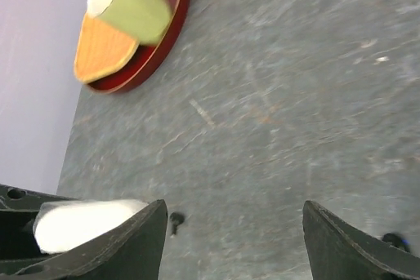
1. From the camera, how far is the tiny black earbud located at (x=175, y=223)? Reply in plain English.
Around 41.2 cm.
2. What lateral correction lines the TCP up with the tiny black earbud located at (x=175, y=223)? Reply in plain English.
About 7.9 cm to the left, I think.
